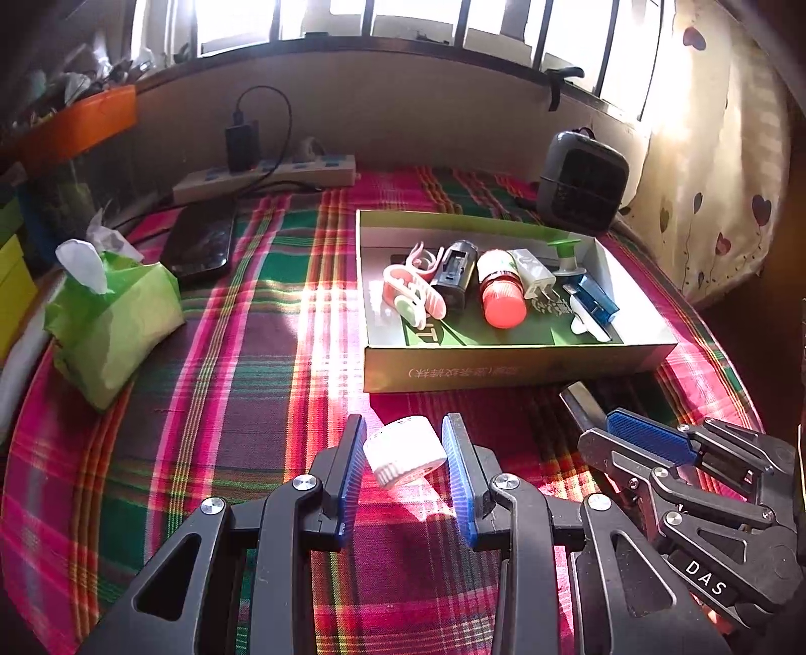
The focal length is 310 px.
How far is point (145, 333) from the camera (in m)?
0.14
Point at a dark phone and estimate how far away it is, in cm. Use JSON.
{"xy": [202, 245], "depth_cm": 22.5}
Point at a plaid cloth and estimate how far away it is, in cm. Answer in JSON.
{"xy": [227, 353], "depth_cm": 16.7}
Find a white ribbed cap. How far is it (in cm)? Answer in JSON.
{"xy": [403, 450], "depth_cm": 10.2}
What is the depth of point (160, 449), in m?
0.12
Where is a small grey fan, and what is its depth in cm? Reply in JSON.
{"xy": [582, 182], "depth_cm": 29.7}
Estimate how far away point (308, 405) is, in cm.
15.1
